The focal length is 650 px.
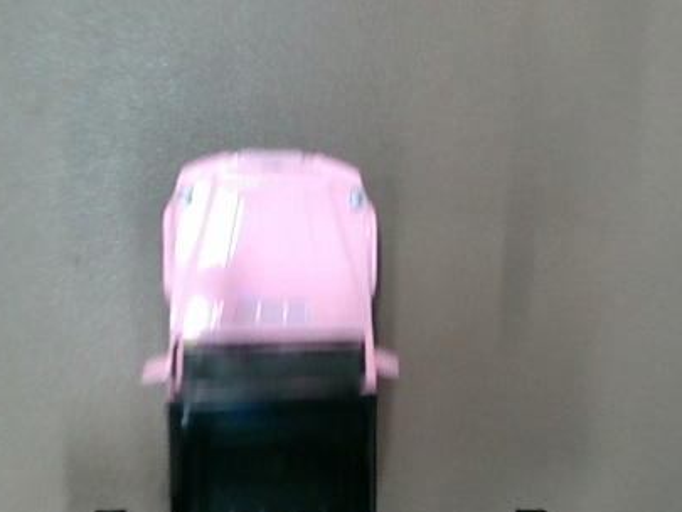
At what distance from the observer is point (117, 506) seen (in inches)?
6.83

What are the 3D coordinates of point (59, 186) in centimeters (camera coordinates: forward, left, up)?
(16.8, 7.1, 1.8)

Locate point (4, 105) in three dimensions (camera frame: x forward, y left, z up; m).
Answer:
(0.166, 0.084, 0.038)

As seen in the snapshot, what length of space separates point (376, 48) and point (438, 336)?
80 millimetres

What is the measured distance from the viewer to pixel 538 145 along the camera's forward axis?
18.0 cm

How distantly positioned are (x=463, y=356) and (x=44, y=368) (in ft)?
0.366

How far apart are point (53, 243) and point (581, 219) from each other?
0.468ft

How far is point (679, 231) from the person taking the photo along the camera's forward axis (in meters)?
0.186

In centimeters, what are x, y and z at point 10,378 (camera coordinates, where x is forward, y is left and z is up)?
(16.9, 8.5, -3.2)

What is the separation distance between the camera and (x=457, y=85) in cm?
17.7

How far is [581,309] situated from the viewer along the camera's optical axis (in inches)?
7.24

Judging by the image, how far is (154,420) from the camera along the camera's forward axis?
17.3cm

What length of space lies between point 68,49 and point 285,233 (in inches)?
2.90

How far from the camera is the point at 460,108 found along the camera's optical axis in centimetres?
17.8

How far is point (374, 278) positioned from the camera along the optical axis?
0.557 feet

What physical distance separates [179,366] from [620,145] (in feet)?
0.437

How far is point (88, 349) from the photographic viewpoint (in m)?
0.171

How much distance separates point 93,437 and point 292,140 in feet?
0.308

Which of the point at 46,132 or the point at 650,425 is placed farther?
the point at 650,425
